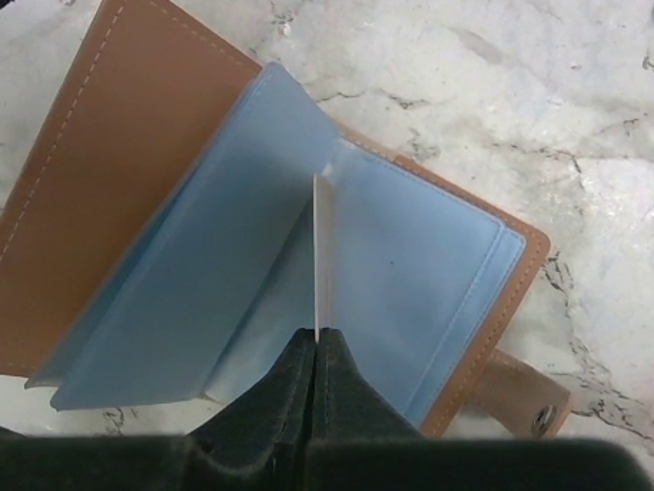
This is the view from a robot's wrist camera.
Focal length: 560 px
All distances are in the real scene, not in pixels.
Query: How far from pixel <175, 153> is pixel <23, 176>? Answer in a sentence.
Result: distance from pixel <23, 176> to pixel <175, 153> is roughly 3.5 cm
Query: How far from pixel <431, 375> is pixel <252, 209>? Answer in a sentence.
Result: distance from pixel <252, 209> to pixel <431, 375> is roughly 8.0 cm
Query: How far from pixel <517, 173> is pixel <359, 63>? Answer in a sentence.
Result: distance from pixel <359, 63> to pixel <517, 173> is roughly 6.3 cm
